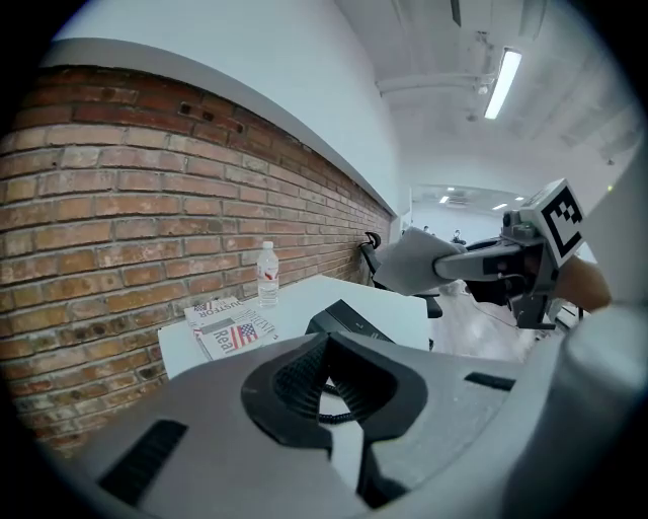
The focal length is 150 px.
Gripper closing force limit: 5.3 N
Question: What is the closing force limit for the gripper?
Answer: The gripper's closing force limit is 5.3 N.

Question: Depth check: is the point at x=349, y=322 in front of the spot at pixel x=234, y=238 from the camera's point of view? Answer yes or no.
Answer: Yes

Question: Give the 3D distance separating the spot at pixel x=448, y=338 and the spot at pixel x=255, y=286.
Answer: About 203.9 centimetres

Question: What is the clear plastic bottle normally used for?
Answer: holding drinking water

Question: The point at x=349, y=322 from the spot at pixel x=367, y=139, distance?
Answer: About 131.0 centimetres

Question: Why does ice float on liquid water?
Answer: Ice floats because water expands as it freezes, making ice less dense than liquid water.

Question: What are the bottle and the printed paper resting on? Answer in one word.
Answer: Table

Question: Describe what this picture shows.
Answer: A wide-angle view past a gripper shows a white table by a brick wall with a clear bottle, printed paper and a dark box on it, and another gripper-like device held up at the right.

